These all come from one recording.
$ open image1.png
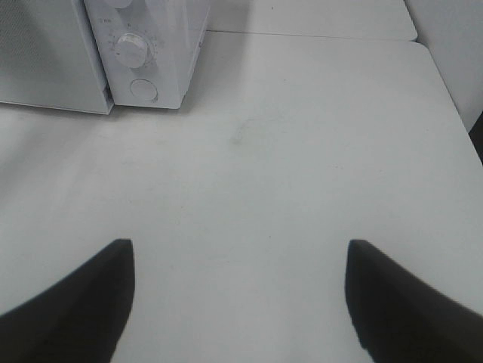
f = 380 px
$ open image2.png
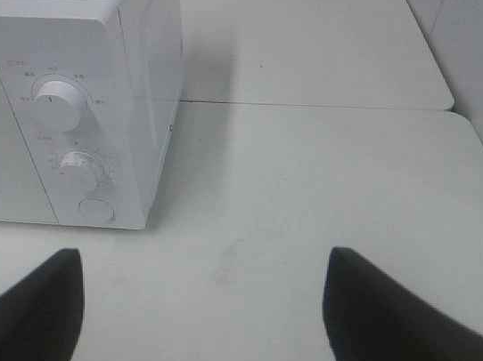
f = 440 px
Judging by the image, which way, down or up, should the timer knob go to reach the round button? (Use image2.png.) up
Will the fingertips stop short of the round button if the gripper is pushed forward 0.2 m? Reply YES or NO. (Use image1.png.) YES.
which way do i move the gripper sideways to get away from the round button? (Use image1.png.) right
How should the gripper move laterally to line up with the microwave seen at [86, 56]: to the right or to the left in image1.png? left
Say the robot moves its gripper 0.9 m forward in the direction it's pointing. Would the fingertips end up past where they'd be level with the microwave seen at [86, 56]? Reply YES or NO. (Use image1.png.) YES.
